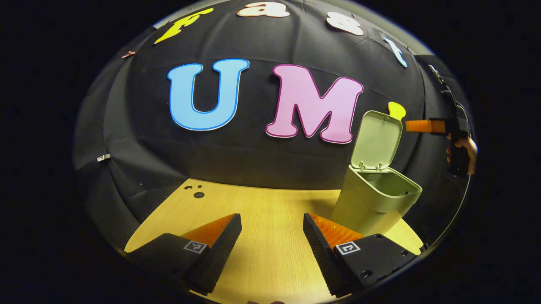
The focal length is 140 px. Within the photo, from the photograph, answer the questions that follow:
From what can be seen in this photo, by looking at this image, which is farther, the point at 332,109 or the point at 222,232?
the point at 332,109

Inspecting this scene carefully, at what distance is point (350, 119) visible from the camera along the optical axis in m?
0.445

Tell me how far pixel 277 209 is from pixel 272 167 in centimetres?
20.3

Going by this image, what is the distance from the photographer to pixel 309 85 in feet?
1.282

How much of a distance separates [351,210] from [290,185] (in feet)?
1.140

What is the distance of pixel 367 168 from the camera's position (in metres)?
0.353

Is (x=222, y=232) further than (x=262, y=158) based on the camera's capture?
No

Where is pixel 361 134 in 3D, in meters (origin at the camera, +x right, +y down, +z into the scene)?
(0.252, -0.070, 0.315)

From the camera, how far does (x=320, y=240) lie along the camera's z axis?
0.084 meters

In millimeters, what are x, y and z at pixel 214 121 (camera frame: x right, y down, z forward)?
(-201, -138, 431)

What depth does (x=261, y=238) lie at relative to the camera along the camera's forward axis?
1.211 feet

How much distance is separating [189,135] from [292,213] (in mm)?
546

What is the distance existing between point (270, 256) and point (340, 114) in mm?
597

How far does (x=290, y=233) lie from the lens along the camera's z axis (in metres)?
0.395

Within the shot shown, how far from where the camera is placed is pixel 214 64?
13.04 inches

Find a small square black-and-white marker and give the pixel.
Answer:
(347, 248)

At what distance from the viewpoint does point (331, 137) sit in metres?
0.481

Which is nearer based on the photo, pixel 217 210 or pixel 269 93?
pixel 269 93
